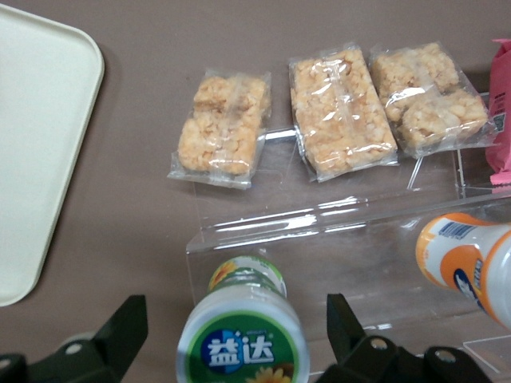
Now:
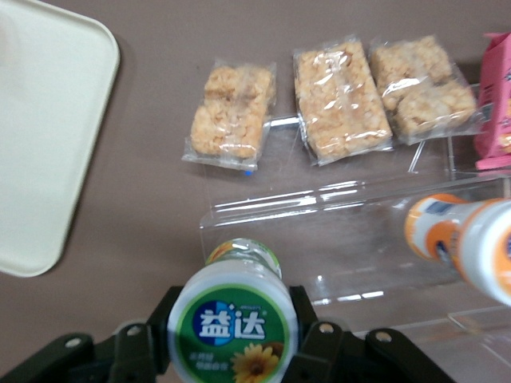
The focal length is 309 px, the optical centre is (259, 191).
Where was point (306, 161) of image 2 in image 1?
[304, 177]
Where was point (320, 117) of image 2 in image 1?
[319, 130]
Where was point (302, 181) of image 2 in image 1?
[300, 198]
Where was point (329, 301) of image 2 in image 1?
hidden
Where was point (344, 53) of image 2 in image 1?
[343, 62]
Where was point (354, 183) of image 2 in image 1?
[357, 200]
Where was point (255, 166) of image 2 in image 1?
[248, 183]
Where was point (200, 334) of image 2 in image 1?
moved
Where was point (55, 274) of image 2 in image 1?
[31, 302]
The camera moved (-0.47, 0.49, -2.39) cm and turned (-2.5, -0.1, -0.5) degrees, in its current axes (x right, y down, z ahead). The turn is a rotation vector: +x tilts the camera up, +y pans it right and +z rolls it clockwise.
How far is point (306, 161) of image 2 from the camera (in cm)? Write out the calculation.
Match in image 1: (304, 177)
Lens distortion: small
With the camera's turn undone = (304, 177) rotated by (2.5, 0.1, 0.5) degrees = (305, 164)
Parallax in y = 164 − 161 = 3 px, too small to triangulate
Estimated depth ≈ 31.6 cm
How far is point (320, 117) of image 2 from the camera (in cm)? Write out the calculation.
Match in image 1: (319, 130)
Lens distortion: small
With the camera's turn undone = (319, 130) rotated by (2.5, 0.1, 0.5) degrees = (321, 116)
Parallax in x = 321 − 320 = 1 px, too small to triangulate
Estimated depth ≈ 27.9 cm
